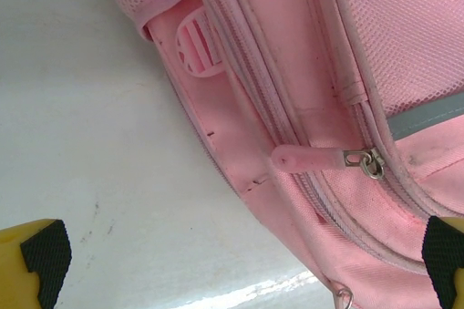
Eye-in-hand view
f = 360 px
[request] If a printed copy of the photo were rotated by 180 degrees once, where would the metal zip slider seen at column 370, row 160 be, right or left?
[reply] left
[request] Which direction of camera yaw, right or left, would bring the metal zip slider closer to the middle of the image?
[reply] right
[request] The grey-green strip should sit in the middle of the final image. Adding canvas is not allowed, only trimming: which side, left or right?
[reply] left
